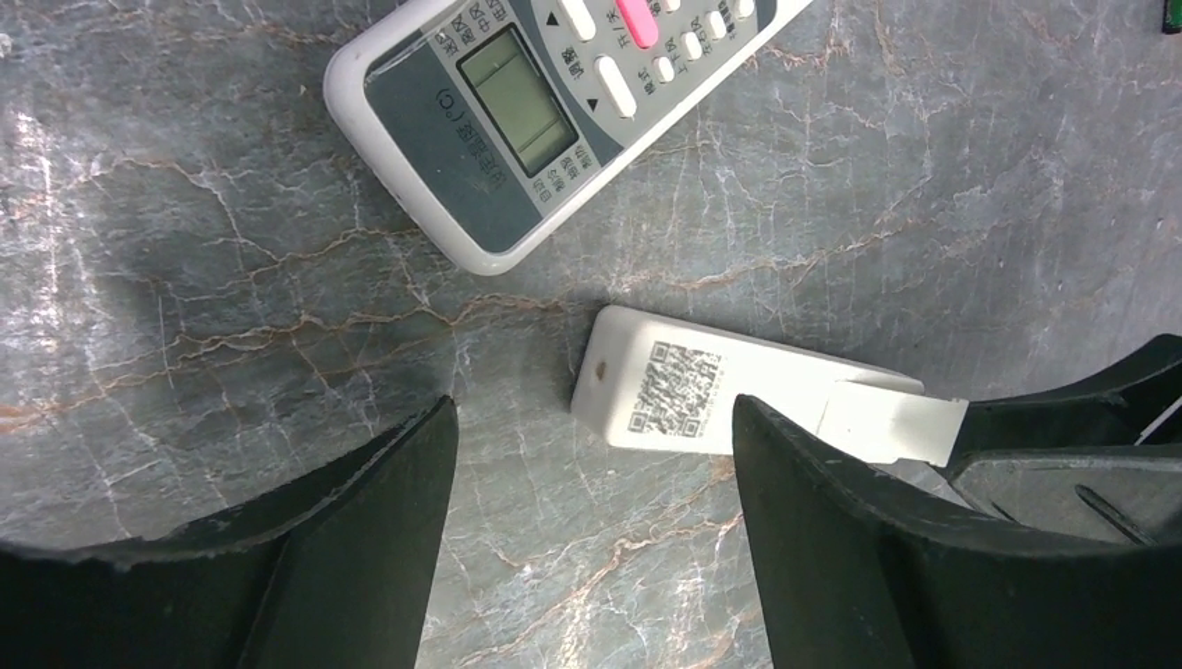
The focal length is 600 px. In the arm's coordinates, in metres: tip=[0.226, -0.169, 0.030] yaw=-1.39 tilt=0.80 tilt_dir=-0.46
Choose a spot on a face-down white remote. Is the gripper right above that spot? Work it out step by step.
Face-down white remote: at (704, 397)
Going straight down, the gripper lands at: (550, 384)
Gap right in the image ≈ 0.037 m
Gap up in the image ≈ -0.005 m
Image right, in the arm's axes = (cos(yaw), sin(yaw)) = (cos(-1.39), sin(-1.39)) = (0.180, -0.984)
Image up, in the arm's axes = (-sin(yaw), cos(yaw)) = (0.984, 0.180)
Move = gap right * image right + gap up * image up = 0.037 * (0.180, -0.984) + (-0.005) * (0.984, 0.180) = (0.002, -0.037) m
New position = tip + move = (0.226, -0.169) + (0.002, -0.037) = (0.228, -0.206) m
Distance to move = sqrt(0.002^2 + (-0.037)^2) = 0.037 m
Lined up (within 0.02 m)? 0.037 >= 0.02, so no
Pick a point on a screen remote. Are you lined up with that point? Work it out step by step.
Screen remote: at (519, 105)
Going straight down, the gripper lands at: (550, 384)
Gap right in the image ≈ -0.016 m
Gap up in the image ≈ 0.070 m
Image right, in the arm's axes = (cos(yaw), sin(yaw)) = (cos(-1.39), sin(-1.39)) = (0.180, -0.984)
Image up, in the arm's axes = (-sin(yaw), cos(yaw)) = (0.984, 0.180)
Move = gap right * image right + gap up * image up = -0.016 * (0.180, -0.984) + 0.070 * (0.984, 0.180) = (0.066, 0.028) m
New position = tip + move = (0.226, -0.169) + (0.066, 0.028) = (0.292, -0.141) m
Distance to move = sqrt(0.066^2 + 0.028^2) = 0.072 m
Lined up (within 0.02 m)? 0.072 >= 0.02, so no
